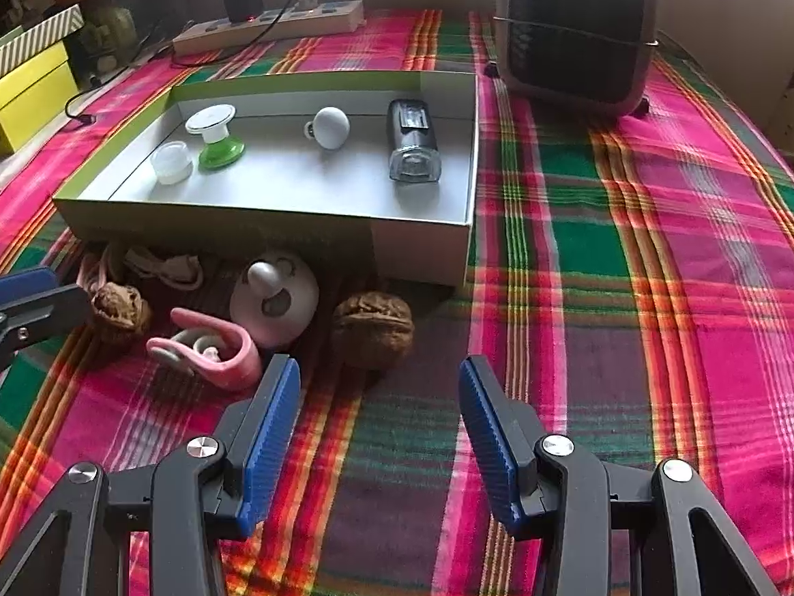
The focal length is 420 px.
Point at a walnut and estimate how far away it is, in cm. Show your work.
Position in the image: (372, 324)
Opposite edges: (331, 330), (413, 330)
Size in pixels = 413 - 331 = 82 px
Real size ≈ 2.9 cm
Depth = focal length × real size / size in pixels = 420 × 2.9 / 82 = 14.9 cm
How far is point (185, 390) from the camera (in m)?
0.152
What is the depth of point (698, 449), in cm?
11.0
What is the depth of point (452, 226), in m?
0.151
